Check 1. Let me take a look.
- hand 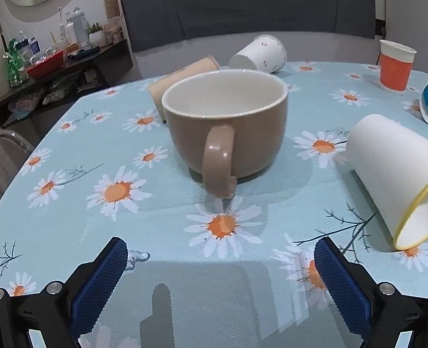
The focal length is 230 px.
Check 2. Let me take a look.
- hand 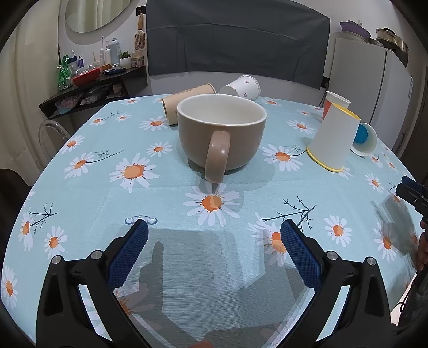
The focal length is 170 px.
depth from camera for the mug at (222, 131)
roughly 13.7 cm
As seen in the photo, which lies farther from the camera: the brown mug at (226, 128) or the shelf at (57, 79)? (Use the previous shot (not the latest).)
the shelf
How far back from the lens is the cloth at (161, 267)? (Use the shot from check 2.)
roughly 10.9 cm
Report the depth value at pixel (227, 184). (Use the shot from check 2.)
roughly 17.9 cm
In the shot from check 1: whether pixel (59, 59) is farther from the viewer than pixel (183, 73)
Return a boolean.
true
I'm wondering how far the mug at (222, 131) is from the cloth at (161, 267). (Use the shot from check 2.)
roughly 12.2 cm
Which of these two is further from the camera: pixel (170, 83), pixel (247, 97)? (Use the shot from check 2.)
pixel (170, 83)
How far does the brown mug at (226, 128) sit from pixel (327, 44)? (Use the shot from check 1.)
roughly 105.9 cm
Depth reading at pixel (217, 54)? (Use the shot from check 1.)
roughly 90.7 cm
